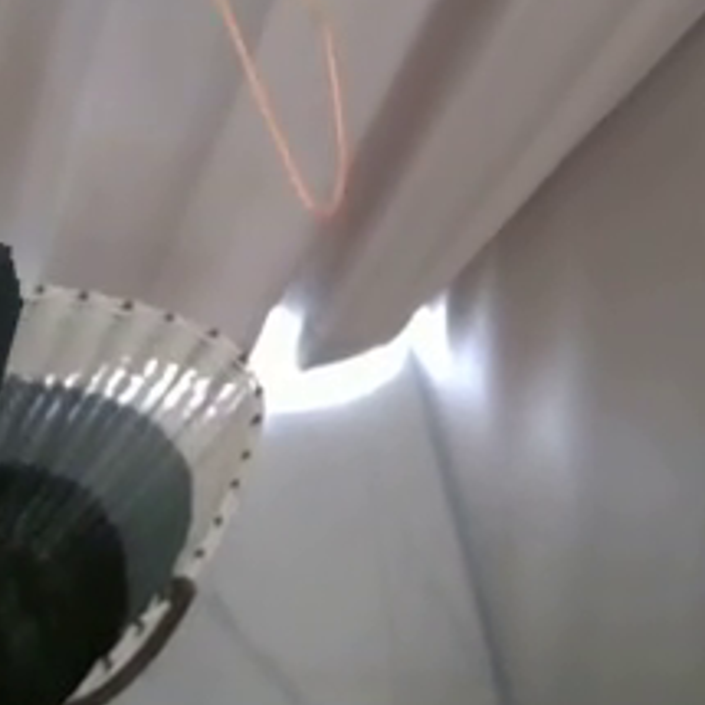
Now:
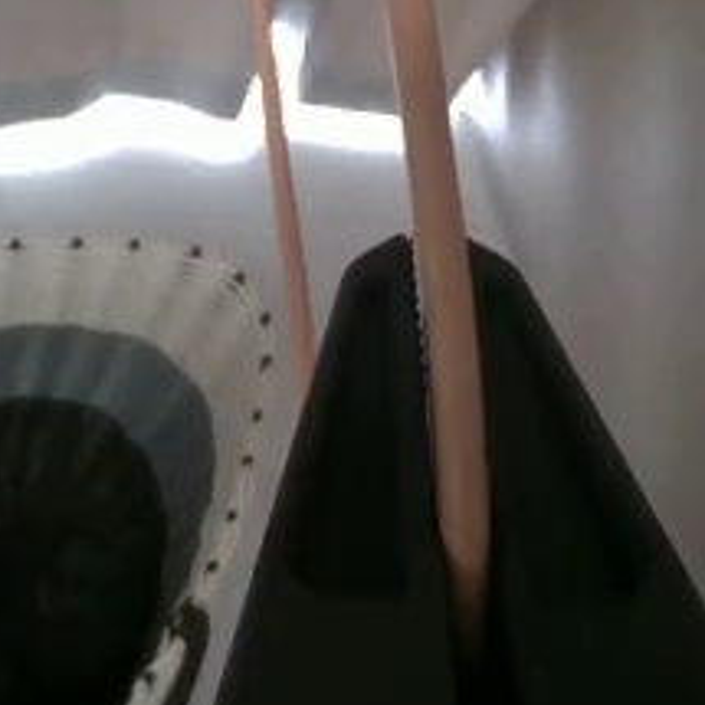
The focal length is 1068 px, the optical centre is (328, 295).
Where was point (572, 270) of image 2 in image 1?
[493, 478]
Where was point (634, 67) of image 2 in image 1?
[557, 308]
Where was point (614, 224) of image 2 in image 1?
[533, 437]
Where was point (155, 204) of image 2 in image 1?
hidden
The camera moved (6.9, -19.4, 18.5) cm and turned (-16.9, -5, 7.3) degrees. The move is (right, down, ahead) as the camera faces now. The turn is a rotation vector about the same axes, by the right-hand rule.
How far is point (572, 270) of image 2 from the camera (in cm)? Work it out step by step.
Match in image 1: (493, 478)
Lens distortion: small
Corrected for the turn = (493, 478) rotated by (16.9, 5, -7.3) degrees = (592, 133)
Disparity in y = 133 - 270 = -137 px
Pixels from centre = 133 - 295 = -162 px
Depth = (focal length × move down - pixels from centre × move ahead) / disparity = (1068 × (-19.4) - (-162) × 18.5) / (-137) = (-20719.2 - (-2997)) / (-137) = -17722.2 / (-137) = 129.4 cm
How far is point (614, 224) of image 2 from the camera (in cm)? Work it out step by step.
Match in image 1: (533, 437)
Lens distortion: small
Corrected for the turn = (533, 437) rotated by (16.9, 5, -7.3) degrees = (631, 85)
Disparity in y = 85 - 224 = -139 px
Pixels from centre = 85 - 295 = -210 px
Depth = (focal length × move down - pixels from centre × move ahead) / disparity = (1068 × (-19.4) - (-210) × 18.5) / (-139) = (-20719.2 - (-3885)) / (-139) = -16834.2 / (-139) = 121.1 cm
